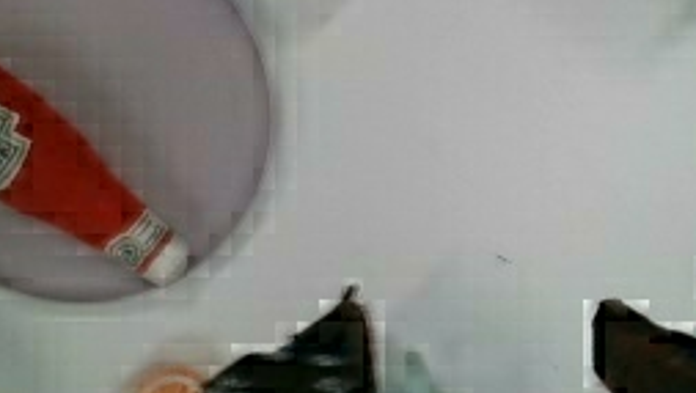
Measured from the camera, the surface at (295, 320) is 59.9 centimeters away.
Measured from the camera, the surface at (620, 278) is 61.0 centimeters away.
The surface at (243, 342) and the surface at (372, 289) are 9.8 centimeters apart.
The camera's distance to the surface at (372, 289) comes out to 60.2 centimeters.
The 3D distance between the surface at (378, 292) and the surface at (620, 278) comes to 17.2 centimeters.
